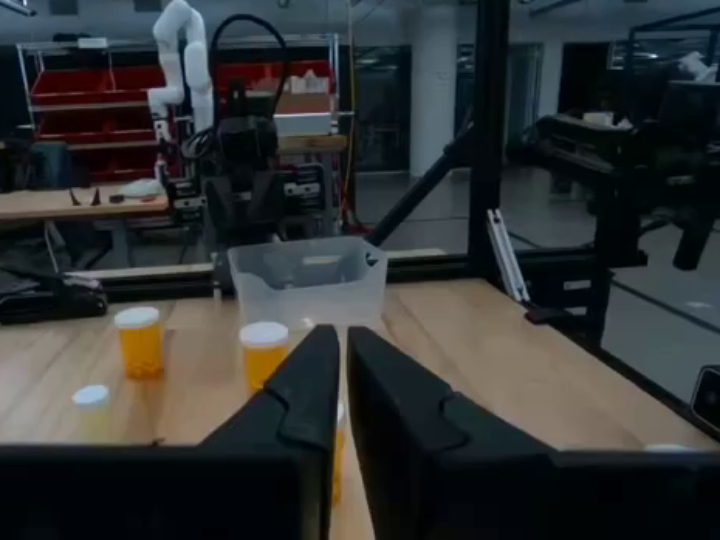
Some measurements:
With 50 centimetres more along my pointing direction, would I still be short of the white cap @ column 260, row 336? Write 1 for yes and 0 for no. 0
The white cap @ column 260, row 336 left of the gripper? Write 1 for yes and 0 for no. 1
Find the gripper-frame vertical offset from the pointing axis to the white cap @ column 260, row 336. down: 16.0 centimetres
